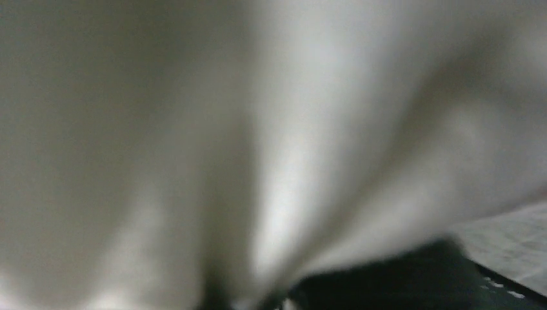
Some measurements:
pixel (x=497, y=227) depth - 17.0 cm
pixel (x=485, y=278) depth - 18.7 cm
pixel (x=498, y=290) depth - 18.5 cm
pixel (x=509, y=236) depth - 16.8 cm
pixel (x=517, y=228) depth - 16.3 cm
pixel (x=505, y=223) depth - 16.6 cm
